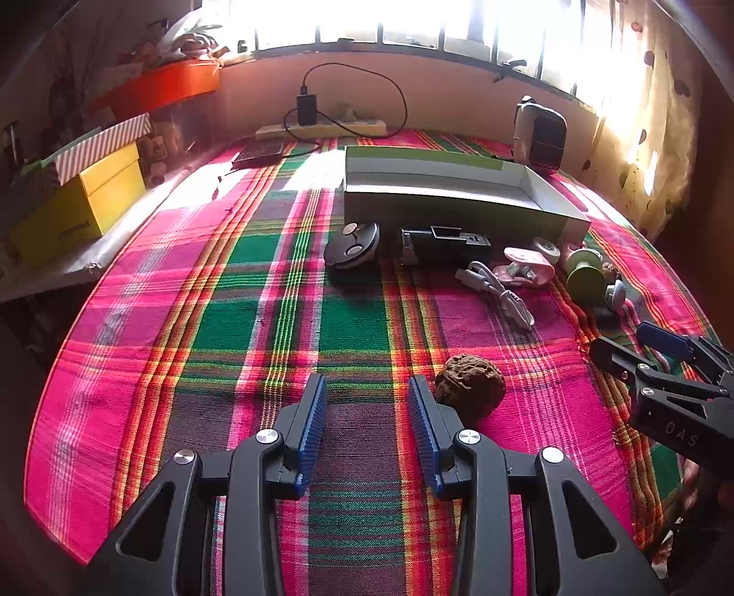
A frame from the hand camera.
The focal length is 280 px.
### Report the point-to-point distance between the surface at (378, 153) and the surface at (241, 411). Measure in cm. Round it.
30 centimeters

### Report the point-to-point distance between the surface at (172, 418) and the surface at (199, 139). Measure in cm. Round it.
60 centimeters

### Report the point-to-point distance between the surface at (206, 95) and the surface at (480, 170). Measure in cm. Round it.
57 centimeters

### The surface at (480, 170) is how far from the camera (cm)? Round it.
31 centimeters

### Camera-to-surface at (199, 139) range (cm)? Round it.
44 centimeters

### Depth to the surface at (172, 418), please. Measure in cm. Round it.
11 centimeters

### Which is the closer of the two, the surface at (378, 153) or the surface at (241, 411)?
the surface at (241, 411)

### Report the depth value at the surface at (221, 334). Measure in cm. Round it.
15 centimeters

